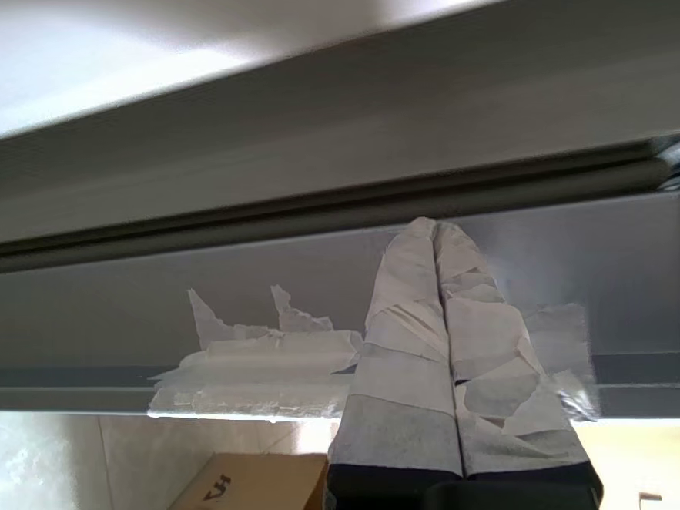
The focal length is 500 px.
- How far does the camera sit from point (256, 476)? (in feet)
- Point (256, 476) appears at a camera distance of 5 feet.
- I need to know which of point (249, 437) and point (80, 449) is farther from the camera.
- Seen from the camera, of point (249, 437) and point (80, 449) the further one is point (249, 437).
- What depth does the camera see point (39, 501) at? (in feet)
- The estimated depth of point (39, 501) from the camera is 4 feet.
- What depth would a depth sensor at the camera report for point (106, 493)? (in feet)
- The z-distance from the camera to point (106, 493) is 4 feet.
